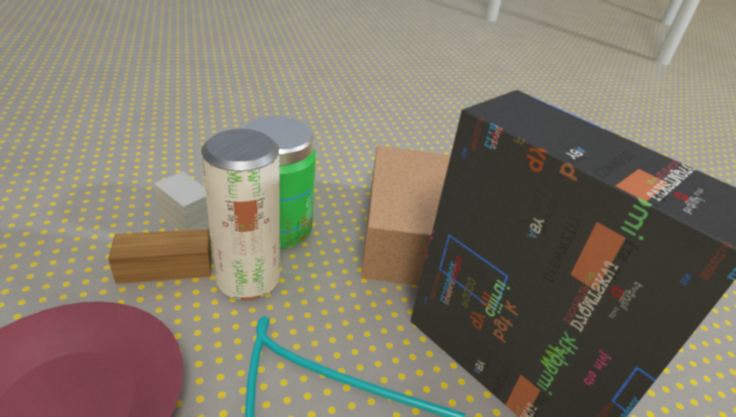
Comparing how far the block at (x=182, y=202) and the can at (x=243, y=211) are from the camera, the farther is the block.
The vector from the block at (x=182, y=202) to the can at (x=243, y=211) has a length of 12.1 cm.
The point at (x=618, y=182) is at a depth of 24.0 cm.
